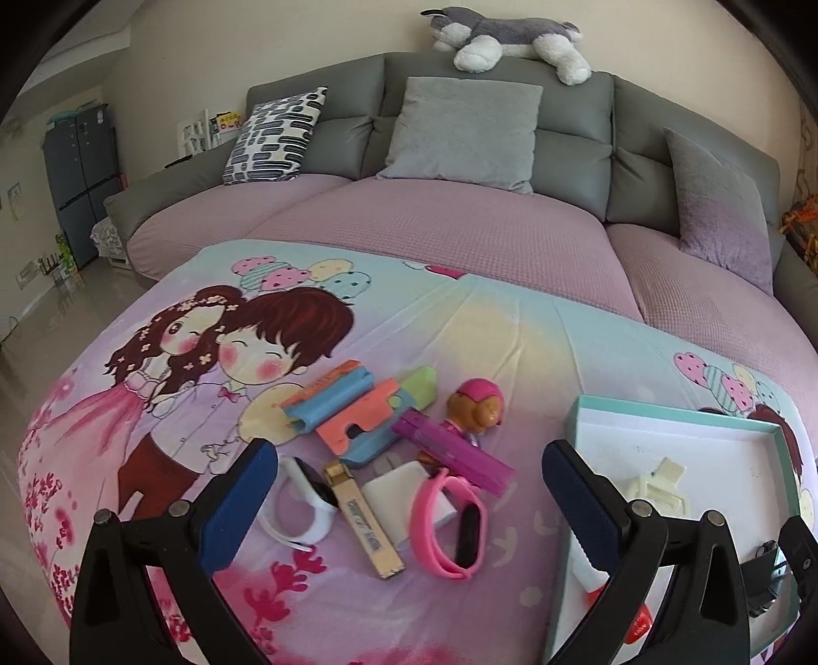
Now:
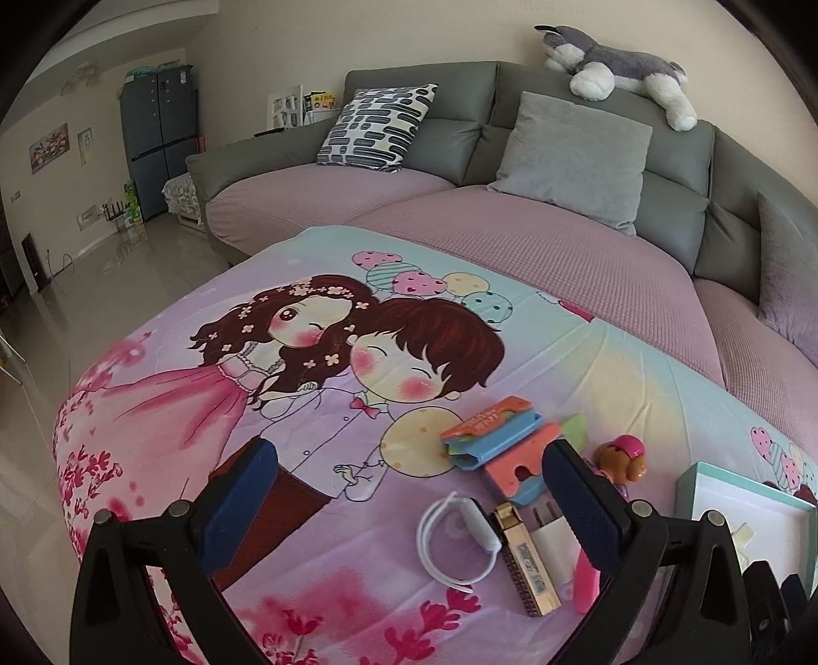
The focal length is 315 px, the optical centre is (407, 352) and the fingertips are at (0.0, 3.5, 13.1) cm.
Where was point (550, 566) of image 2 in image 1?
[385, 522]
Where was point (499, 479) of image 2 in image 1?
[328, 439]
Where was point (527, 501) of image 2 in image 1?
[363, 457]
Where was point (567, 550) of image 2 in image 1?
[400, 504]
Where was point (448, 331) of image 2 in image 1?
[302, 314]
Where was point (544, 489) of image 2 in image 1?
[384, 444]
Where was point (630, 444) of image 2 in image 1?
[477, 387]
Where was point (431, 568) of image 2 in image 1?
[269, 528]
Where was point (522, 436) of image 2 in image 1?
[351, 395]
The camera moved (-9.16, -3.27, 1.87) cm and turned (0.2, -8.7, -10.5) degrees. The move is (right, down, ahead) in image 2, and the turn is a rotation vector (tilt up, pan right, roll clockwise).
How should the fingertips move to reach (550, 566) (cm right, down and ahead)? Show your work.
Same point in image 1: (385, 522)
Lens distortion: too large to triangulate
Depth by eye ≈ 14.0 cm
Right of the camera ≈ 8.5 cm
Down from the camera ≈ 12.7 cm
Offset = (right, down, depth) - fingertips = (8.5, 12.7, 14.0) - (0.0, 3.5, 13.1) = (8.5, 9.2, 0.9) cm
Is that point where the fingertips would close? no
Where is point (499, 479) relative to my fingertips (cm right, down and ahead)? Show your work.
Same point in image 1: (328, 439)
Lens distortion: too large to triangulate
Depth by eye ≈ 18.7 cm
Right of the camera ≈ 6.0 cm
Down from the camera ≈ 8.3 cm
Offset = (right, down, depth) - fingertips = (6.0, 8.3, 18.7) - (0.0, 3.5, 13.1) = (6.0, 4.8, 5.6) cm
Is that point where the fingertips would close? no
